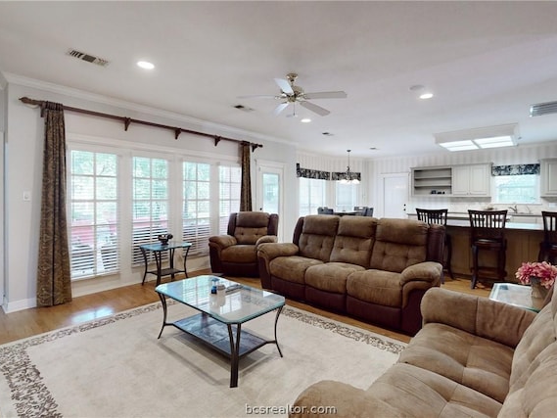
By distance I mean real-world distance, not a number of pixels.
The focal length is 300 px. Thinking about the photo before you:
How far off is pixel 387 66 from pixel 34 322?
452 cm

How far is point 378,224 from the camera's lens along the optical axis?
3680 mm

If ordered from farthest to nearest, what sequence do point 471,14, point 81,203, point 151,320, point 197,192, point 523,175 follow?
point 523,175 > point 197,192 > point 81,203 > point 151,320 > point 471,14

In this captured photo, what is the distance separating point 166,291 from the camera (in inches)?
110

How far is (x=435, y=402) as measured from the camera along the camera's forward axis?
117 cm

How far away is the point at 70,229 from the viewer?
4011mm

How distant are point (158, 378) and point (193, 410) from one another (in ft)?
1.57

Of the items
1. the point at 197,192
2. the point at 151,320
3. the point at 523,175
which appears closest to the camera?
the point at 151,320

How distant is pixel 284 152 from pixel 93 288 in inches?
178

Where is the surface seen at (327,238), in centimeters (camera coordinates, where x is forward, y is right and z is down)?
(412, 68, 40)

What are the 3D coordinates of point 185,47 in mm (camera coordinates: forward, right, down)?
(2817, -850, -1487)

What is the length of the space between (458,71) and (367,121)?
2155 mm

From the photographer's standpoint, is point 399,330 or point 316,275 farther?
point 316,275

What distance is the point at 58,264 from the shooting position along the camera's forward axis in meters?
3.79

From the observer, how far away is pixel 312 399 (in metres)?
1.01

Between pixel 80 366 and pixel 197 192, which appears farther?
pixel 197 192

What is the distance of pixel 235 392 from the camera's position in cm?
205

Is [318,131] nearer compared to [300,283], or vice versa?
[300,283]

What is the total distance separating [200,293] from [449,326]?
79.2 inches

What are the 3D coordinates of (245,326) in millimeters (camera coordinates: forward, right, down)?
(3062, -330, 1184)

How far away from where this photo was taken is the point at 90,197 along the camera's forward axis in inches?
165

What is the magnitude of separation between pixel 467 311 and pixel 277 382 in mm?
1361

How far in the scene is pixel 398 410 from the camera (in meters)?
1.05
